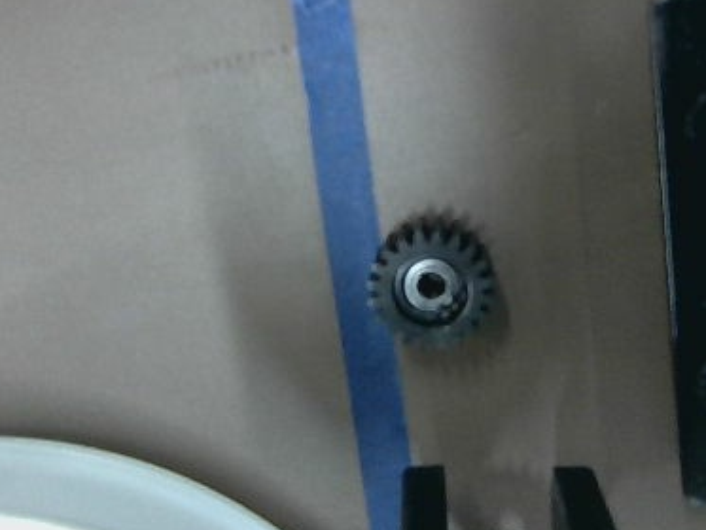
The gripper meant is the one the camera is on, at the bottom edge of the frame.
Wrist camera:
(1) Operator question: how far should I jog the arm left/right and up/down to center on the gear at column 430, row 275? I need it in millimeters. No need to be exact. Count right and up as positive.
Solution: -12, 46
